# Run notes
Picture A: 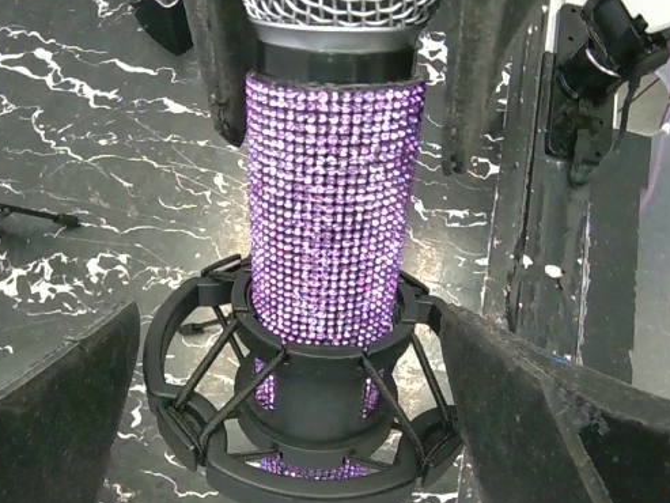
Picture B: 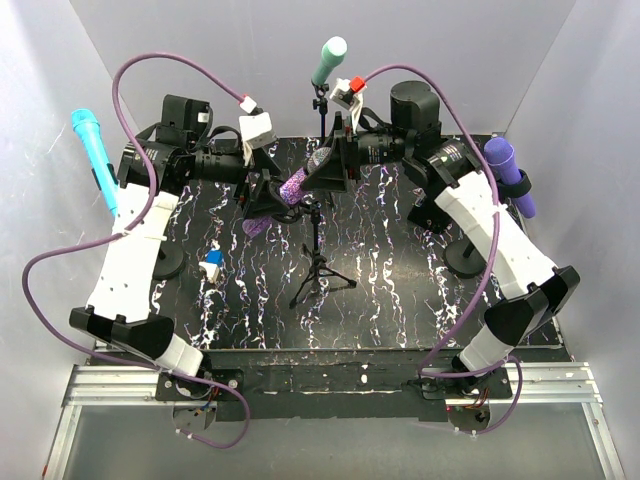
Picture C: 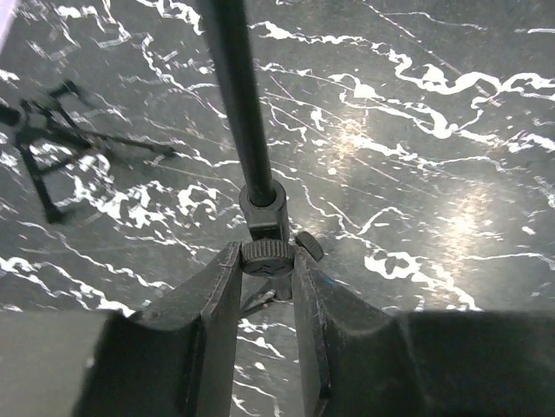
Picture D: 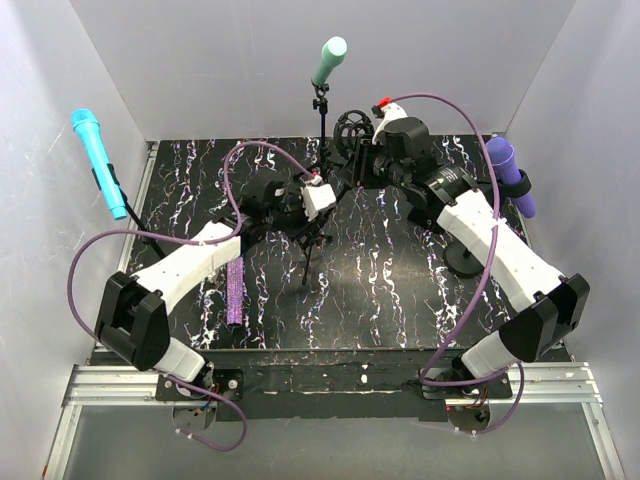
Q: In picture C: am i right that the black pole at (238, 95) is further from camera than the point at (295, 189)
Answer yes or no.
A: No
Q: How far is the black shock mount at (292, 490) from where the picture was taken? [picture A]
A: Looks like 4.9 inches.
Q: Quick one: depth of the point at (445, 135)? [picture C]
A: Depth: 11.6 inches.
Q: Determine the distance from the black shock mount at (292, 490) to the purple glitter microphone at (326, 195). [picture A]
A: Roughly 2.7 inches.
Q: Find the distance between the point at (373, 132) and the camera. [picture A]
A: The point at (373, 132) sits about 4.3 inches away.
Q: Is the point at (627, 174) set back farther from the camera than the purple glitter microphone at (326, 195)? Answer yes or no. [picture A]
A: Yes
